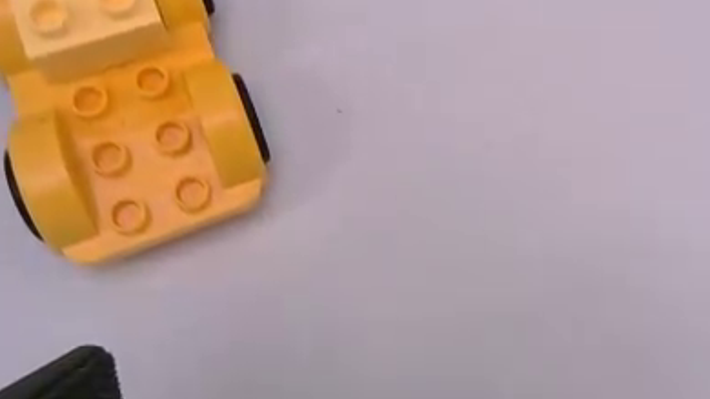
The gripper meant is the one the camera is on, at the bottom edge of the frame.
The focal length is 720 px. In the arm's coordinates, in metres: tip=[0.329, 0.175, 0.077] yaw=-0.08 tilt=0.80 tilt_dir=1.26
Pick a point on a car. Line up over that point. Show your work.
Car: pixel (137, 148)
Spot straight below the gripper: (373, 369)
Error right in the image ≈ -0.065 m
Error up in the image ≈ 0.055 m
Image right, in the arm's axes = (cos(yaw), sin(yaw)) = (cos(-0.08), sin(-0.08)) = (0.997, -0.080)
Image up, in the arm's axes = (-sin(yaw), cos(yaw)) = (0.080, 0.997)
Move = error right × image right + error up × image up = -0.065 × (0.997, -0.080) + 0.055 × (0.080, 0.997) = (-0.060, 0.060) m
Goal = tip + move = (0.329, 0.175) + (-0.060, 0.060) = (0.269, 0.235) m
Length of the move = √((-0.060)² + 0.060²) = 0.085 m
Lined up already (within 0.02 m)? 0.085 ≥ 0.02, so no
